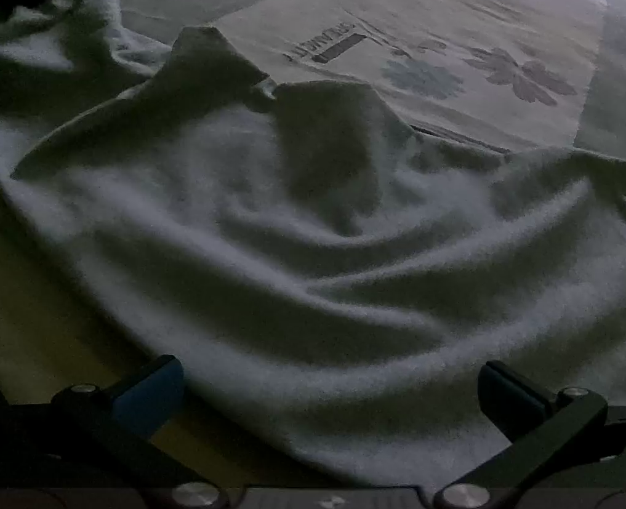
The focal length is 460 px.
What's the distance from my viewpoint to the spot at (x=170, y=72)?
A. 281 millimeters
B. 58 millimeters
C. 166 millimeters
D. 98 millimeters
A.
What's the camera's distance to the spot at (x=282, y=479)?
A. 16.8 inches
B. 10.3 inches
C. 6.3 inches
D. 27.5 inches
C.
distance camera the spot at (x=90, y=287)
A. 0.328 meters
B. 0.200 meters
B.
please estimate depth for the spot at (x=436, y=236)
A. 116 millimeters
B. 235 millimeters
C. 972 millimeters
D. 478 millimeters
B.
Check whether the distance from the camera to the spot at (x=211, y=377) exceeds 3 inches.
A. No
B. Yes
B.
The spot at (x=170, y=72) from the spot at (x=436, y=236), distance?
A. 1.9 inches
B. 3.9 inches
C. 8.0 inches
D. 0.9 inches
C.
